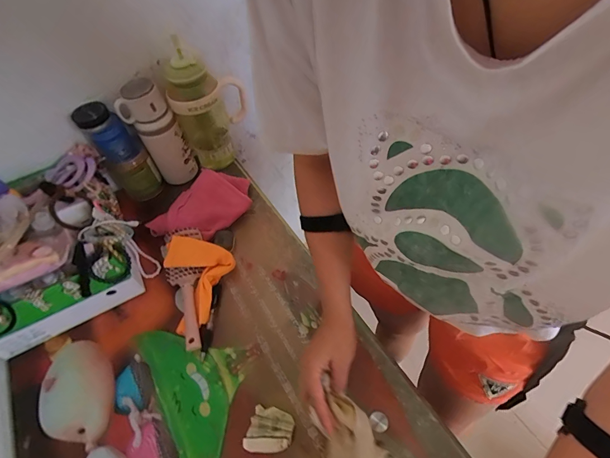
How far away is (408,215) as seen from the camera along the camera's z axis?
287 millimetres

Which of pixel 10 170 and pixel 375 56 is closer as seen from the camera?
pixel 375 56

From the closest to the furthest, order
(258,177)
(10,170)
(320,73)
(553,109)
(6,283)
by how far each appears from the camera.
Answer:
(553,109) → (320,73) → (6,283) → (10,170) → (258,177)

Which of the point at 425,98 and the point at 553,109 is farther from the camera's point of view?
the point at 425,98

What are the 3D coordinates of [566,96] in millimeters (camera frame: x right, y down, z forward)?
(127, -64, 170)

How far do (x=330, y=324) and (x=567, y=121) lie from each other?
1.134ft

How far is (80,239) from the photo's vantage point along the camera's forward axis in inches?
21.42

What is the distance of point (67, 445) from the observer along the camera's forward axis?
0.492 m

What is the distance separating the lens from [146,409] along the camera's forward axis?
517mm

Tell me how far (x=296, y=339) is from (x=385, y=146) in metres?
0.398

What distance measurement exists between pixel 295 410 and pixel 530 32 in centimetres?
50.4

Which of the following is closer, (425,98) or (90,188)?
(425,98)

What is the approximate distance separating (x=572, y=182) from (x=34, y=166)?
970 millimetres

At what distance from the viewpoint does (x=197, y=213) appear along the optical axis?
67.3cm

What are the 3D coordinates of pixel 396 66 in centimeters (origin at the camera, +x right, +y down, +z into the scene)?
(5.7, -10.0, 21.5)

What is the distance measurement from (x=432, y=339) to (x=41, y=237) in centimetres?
65.1

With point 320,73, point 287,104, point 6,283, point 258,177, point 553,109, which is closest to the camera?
point 553,109

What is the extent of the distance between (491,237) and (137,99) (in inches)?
23.89

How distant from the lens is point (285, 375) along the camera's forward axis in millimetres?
534

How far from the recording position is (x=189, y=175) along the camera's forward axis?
30.34 inches

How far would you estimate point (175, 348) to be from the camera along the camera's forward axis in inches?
22.16

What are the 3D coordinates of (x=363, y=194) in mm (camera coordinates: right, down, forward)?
(49, -29, 292)

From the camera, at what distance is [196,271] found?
62.0 cm
